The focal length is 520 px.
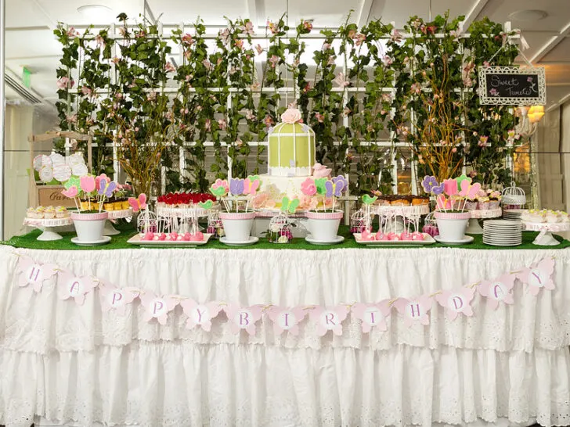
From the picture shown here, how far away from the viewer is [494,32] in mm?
3703

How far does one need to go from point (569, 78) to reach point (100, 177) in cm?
480

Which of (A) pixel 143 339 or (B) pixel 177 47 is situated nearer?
(A) pixel 143 339

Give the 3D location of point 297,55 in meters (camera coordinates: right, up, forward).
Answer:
(0.09, 1.14, 3.76)

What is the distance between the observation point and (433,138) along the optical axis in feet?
12.2

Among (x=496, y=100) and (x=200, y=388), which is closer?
(x=200, y=388)

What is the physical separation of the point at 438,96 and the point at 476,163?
1.89 ft

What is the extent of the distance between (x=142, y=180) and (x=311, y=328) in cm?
192

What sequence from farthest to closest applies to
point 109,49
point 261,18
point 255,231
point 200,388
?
point 261,18 → point 109,49 → point 255,231 → point 200,388

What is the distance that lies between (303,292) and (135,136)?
202 cm

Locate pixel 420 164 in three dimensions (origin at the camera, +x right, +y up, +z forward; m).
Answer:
(1.00, 0.36, 3.80)

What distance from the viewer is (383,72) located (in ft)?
12.4

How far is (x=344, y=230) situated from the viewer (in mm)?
3252

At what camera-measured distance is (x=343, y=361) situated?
2523mm

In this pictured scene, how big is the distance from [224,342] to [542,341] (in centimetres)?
155

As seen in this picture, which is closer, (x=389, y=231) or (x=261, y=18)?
(x=389, y=231)

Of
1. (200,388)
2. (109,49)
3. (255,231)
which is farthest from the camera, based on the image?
(109,49)

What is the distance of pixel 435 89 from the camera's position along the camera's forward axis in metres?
3.68

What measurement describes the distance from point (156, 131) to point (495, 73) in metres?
2.44

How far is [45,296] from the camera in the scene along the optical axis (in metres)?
2.51

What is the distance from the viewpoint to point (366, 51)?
4.11 m

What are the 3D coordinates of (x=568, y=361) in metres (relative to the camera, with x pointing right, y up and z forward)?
(1.41, -0.74, 2.57)

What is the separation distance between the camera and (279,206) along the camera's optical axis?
290cm
